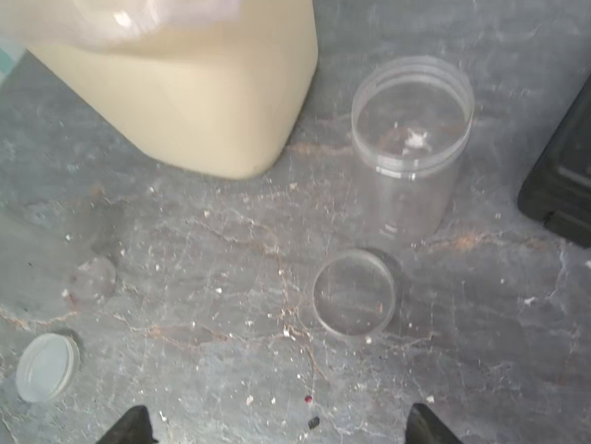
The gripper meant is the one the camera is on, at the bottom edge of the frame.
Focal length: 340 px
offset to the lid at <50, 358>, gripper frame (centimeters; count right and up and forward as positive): (-21.3, -14.6, 17.2)
